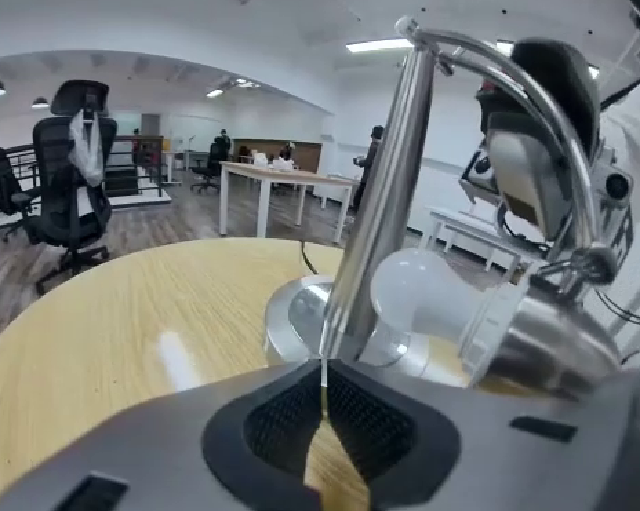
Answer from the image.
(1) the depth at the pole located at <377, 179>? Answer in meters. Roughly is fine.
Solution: 0.13
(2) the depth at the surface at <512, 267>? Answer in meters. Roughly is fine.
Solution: 1.33
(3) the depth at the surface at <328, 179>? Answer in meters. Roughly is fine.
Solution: 1.91
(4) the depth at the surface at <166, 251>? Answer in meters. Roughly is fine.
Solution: 0.27
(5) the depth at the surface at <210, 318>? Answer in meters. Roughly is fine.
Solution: 0.19
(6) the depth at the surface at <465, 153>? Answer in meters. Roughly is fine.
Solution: 3.02
